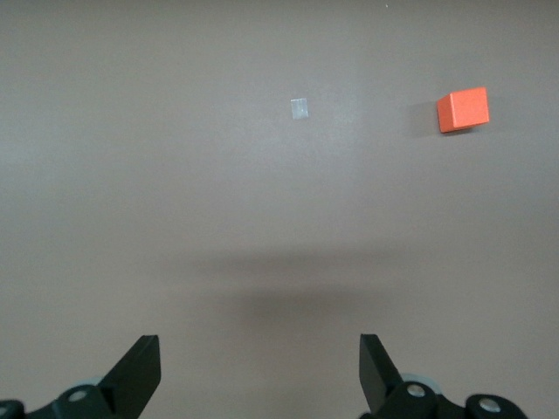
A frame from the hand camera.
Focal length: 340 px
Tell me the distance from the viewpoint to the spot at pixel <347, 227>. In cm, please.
53.7 centimetres.
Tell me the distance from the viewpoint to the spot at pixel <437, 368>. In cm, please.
54.6 centimetres.
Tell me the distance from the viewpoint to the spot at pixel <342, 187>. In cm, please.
53.3 centimetres.
